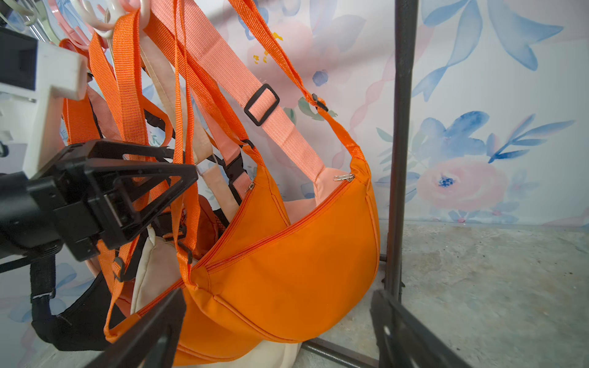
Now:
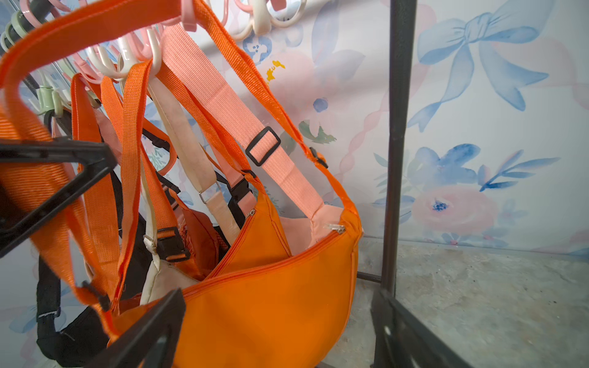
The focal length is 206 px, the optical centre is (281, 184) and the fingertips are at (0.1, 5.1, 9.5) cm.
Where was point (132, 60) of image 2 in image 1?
[118, 11]
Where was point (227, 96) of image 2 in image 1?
[223, 51]
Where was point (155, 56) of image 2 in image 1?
[143, 4]
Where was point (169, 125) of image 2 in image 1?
[162, 90]
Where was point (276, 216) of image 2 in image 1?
[276, 190]
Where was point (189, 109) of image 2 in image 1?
[182, 71]
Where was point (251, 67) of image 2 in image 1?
[254, 11]
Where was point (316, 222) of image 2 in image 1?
[320, 185]
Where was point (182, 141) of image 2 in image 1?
[176, 107]
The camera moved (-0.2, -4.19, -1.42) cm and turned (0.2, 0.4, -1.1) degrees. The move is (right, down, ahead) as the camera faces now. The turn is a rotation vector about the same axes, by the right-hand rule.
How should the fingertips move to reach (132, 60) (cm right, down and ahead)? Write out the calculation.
Match in image 1: (118, 11)
Lens distortion: small
With the camera's turn undone = (118, 11) rotated by (-0.2, -0.4, 1.1) degrees = (119, 8)
Disparity in y = 8 - 60 = -52 px
Pixels from centre = 8 - 184 = -176 px
Depth = (focal length · move down - pixels from centre · move ahead) / disparity = (206 · (-4.19) - (-176) · (-1.42)) / (-52) = (-863.14 - 249.92) / (-52) = -1113.06 / (-52) = 21.4 cm
Right of the camera ≈ -15.5 cm
Down from the camera ≈ -12.0 cm
From the fingertips = (right, down, depth) - fingertips = (-15.5, -12.0, 21.4) - (0.1, 5.1, 9.5) = (-15.6, -17.1, 11.9) cm
Between the fingers? no
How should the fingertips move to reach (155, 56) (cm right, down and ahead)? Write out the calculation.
Match in image 1: (143, 4)
Lens distortion: small
With the camera's turn undone = (143, 4) rotated by (-0.2, -0.4, 1.1) degrees = (145, 2)
Disparity in y = 2 - 56 = -54 px
Pixels from centre = 2 - 184 = -182 px
Depth = (focal length · move down - pixels from centre · move ahead) / disparity = (206 · (-4.19) - (-182) · (-1.42)) / (-54) = (-863.14 - 258.44) / (-54) = -1121.58 / (-54) = 20.8 cm
Right of the camera ≈ -12.7 cm
Down from the camera ≈ -12.1 cm
From the fingertips = (right, down, depth) - fingertips = (-12.7, -12.1, 20.8) - (0.1, 5.1, 9.5) = (-12.8, -17.2, 11.3) cm
Between the fingers? no
